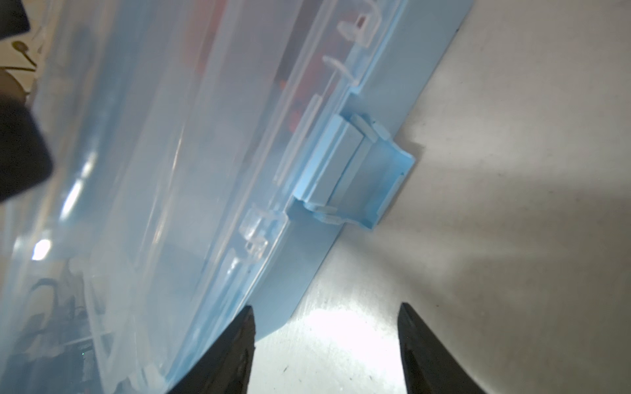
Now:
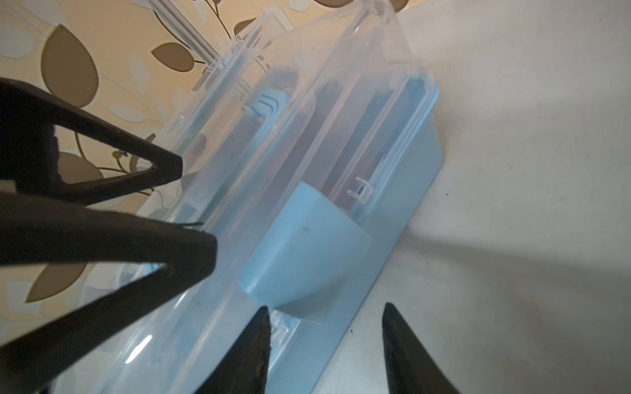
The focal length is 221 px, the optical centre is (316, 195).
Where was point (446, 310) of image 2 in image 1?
[439, 172]
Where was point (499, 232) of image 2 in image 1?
[516, 70]
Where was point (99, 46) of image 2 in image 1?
out of view
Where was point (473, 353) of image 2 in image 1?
[463, 210]
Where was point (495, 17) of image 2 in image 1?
out of view
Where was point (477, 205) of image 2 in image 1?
[493, 38]
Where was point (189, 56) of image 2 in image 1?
out of view
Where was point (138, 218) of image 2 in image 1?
moved
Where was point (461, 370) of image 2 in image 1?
[449, 227]
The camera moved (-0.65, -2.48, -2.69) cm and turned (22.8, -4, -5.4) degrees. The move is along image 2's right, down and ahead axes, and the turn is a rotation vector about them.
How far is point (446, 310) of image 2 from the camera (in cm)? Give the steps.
Match in image 1: (439, 172)
Lens distortion: small, but non-square pixels can throw off triangulation
Estimated depth ≈ 13.8 cm
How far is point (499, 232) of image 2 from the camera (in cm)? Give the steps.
Match in image 1: (516, 70)
Lens distortion: small, but non-square pixels can throw off triangulation
Estimated depth ≈ 14.0 cm
